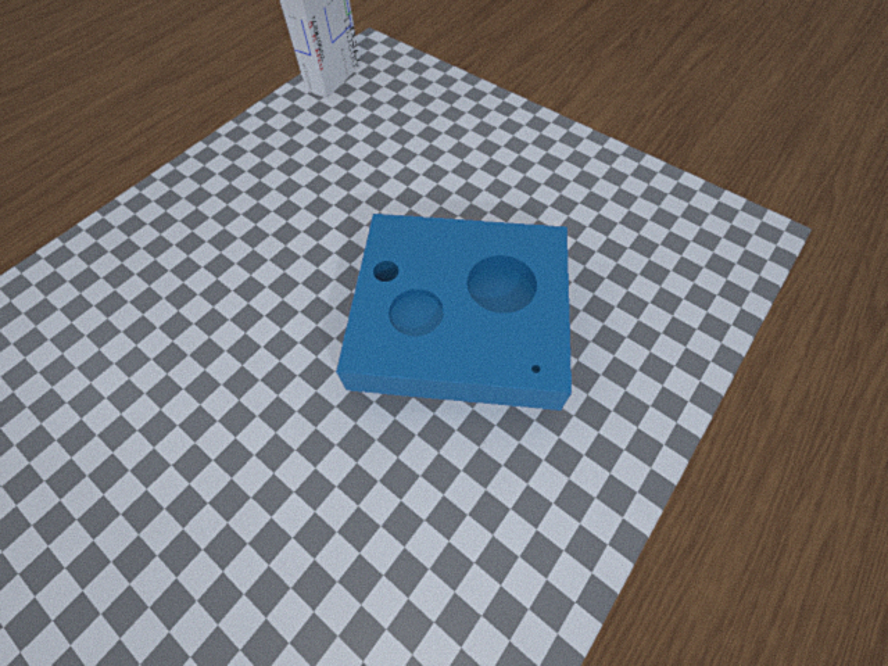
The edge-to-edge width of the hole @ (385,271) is 1.8 cm.
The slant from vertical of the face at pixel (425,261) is 90 degrees.
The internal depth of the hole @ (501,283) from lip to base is 1.5 cm.
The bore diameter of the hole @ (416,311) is 3.7 cm.
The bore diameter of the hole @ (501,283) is 4.9 cm.
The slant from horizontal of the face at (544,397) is 89 degrees.
